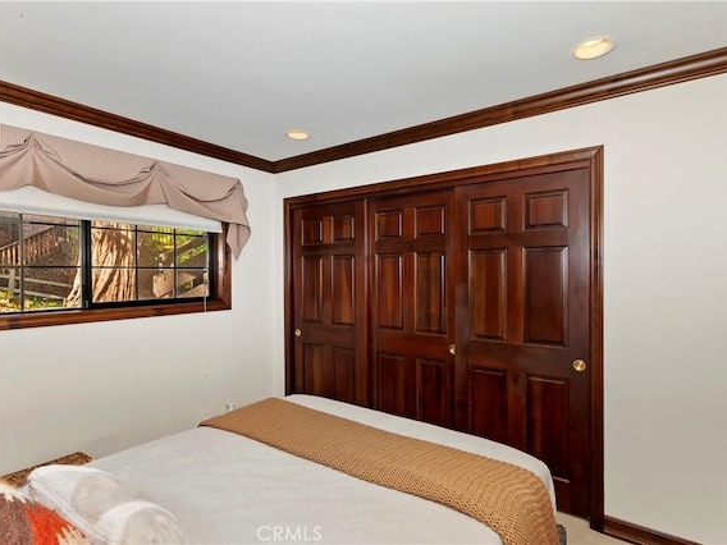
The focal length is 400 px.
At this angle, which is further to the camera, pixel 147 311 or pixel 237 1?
pixel 147 311

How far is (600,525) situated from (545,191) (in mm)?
1904

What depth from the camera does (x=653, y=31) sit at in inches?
67.4

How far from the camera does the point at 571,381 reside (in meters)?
2.31

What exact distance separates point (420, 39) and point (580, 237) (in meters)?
1.38

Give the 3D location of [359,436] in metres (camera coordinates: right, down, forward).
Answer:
(-0.02, 0.75, 1.84)

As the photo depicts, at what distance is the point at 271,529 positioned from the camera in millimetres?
1244

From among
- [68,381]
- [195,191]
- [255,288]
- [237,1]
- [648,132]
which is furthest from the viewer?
[255,288]

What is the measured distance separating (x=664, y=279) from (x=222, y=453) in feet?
7.54

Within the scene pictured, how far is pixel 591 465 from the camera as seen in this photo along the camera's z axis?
2.24 m

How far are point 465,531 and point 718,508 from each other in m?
1.62

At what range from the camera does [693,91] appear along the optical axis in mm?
1962

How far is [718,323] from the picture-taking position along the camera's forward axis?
1893 millimetres

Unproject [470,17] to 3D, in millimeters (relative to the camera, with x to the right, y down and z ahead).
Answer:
(435, -1036, 1629)

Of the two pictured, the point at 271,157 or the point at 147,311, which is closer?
the point at 147,311

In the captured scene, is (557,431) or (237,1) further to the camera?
(557,431)

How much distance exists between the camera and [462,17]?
1629mm

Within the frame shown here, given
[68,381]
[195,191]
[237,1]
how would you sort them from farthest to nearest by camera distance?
[195,191] → [68,381] → [237,1]

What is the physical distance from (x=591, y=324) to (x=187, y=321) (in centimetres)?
277

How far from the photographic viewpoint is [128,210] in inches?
108

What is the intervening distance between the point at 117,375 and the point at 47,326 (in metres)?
0.51

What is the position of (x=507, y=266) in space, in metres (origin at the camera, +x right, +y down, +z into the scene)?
(0.91, -0.04, 2.53)

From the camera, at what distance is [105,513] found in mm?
1074
